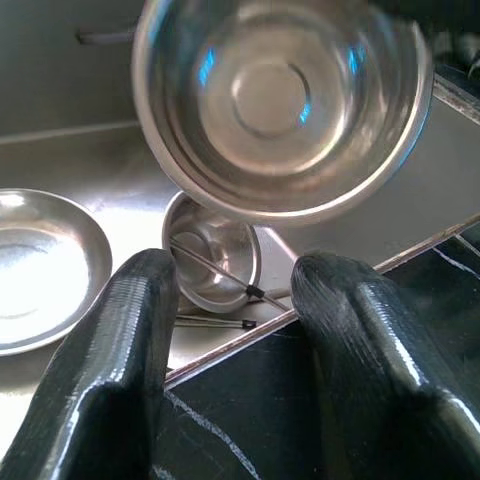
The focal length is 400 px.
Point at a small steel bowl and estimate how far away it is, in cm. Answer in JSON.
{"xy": [224, 240], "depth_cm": 42.7}
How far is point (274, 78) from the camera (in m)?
0.188
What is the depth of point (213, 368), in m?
0.095
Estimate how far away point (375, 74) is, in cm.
17.6
